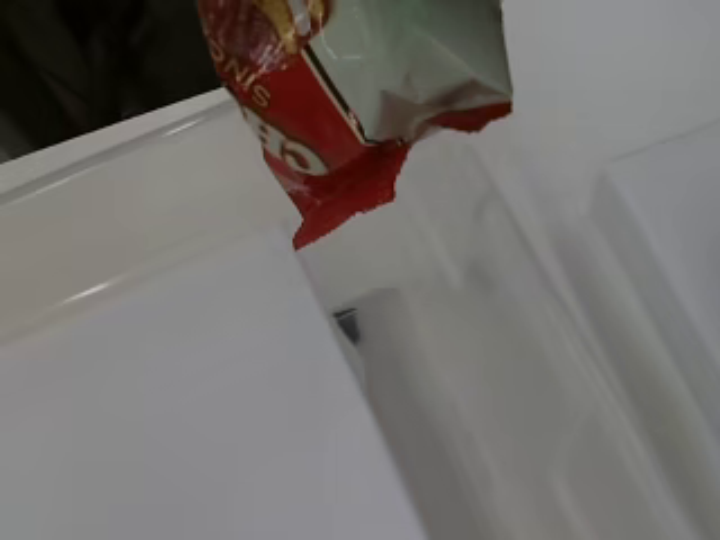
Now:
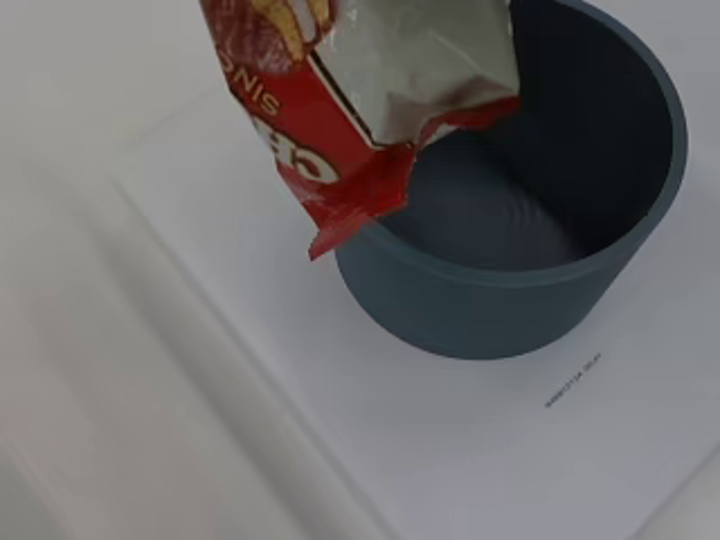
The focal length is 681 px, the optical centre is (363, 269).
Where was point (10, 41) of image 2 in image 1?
[512, 42]
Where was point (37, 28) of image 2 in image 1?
[537, 35]
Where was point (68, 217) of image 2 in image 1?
[539, 201]
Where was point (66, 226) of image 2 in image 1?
[536, 208]
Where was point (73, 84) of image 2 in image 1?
[561, 89]
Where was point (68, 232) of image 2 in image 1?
[537, 214]
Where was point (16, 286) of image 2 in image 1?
[487, 247]
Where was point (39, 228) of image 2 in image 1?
[513, 204]
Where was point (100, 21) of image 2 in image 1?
[594, 39]
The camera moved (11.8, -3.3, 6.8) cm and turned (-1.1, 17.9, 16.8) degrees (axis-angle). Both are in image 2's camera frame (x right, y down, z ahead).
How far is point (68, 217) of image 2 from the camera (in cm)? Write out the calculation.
Match in image 1: (539, 201)
Lens distortion: small
With the camera's turn undone = (539, 201) rotated by (1.1, -17.9, -16.8) degrees = (297, 174)
Shift in x = 297 - 68 = 229 px
Pixels from centre = 297 - 363 = -66 px
Depth = (focal length * move right - pixels from centre * move ahead) / shift = (681 * 11.8 - (-66) * 6.8) / 229 = (8035.8 - (-448.8)) / 229 = 8484.6 / 229 = 37.1 cm
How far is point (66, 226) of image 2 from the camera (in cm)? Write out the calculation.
Match in image 1: (536, 208)
Lens distortion: small
With the camera's turn undone = (536, 208) rotated by (1.1, -17.9, -16.8) degrees = (297, 181)
Shift in x = 297 - 66 = 231 px
Pixels from centre = 297 - 363 = -66 px
Depth = (focal length * move right - pixels from centre * move ahead) / shift = (681 * 11.8 - (-66) * 6.8) / 231 = (8035.8 - (-448.8)) / 231 = 8484.6 / 231 = 36.7 cm
